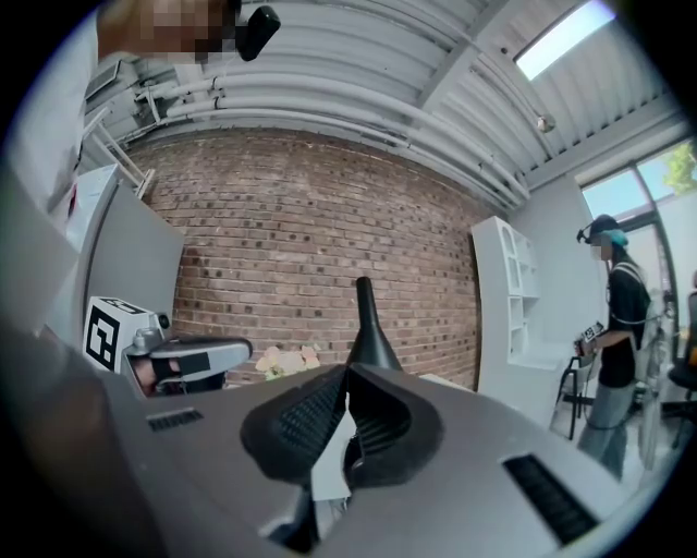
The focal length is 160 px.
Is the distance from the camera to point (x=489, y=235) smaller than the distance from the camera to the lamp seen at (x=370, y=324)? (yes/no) No
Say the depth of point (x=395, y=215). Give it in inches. About 44.5 inches
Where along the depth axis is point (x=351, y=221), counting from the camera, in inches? About 39.7 inches
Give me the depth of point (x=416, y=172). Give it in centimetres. About 131.6 centimetres
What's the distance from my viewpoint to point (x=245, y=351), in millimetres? About 157 millimetres
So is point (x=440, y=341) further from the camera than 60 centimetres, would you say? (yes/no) Yes
